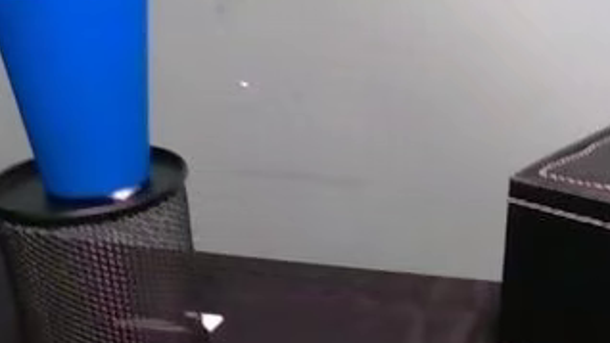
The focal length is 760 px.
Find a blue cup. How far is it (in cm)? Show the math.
Pixel: (68, 31)
Opposite edges: (11, 88), (146, 86)
Size in the image = sqrt((146 - 11)**2 + (88 - 86)**2) = 135 px
True size ~ 5.1 cm
Distance = focal length * true size / size in the image = 760 * 5.1 / 135 = 28.7 cm
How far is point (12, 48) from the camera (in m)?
0.28
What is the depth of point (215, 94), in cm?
73.8
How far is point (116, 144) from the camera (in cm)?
30.0
